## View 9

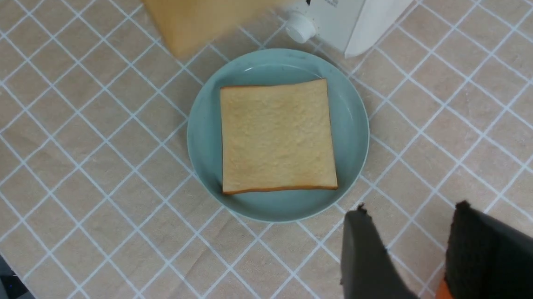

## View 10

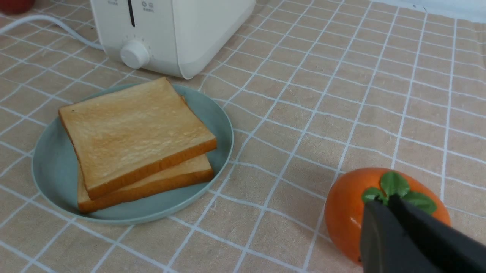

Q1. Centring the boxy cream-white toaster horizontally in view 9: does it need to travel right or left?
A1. Left

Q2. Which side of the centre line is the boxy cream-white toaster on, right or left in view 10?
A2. Left

